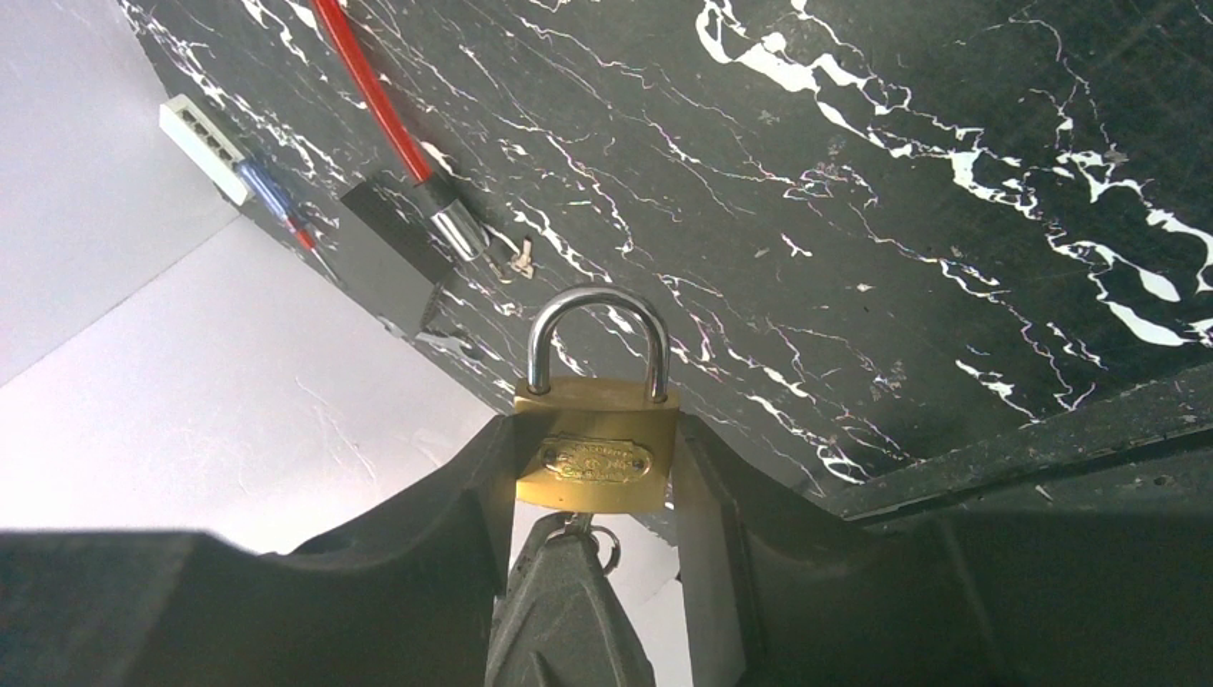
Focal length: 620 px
Input: In the real world, how wide is the brass padlock near 595,425 (m)? Tell me briefly.
Output: In reality, the brass padlock near 595,425 is 0.036 meters wide.
Input: Estimate how far the silver shackle near 578,296 lies from the brass padlock near 595,425 in the physical scene. In m, please. Tell me briefly.
Output: distance from the brass padlock near 595,425 to the silver shackle near 578,296 is roughly 0.030 meters
Input: If I'm looking through this camera, how far away is the silver shackle near 578,296 (m)? Tell me briefly.
Output: Along the camera's viewing axis, the silver shackle near 578,296 is 0.127 meters out.
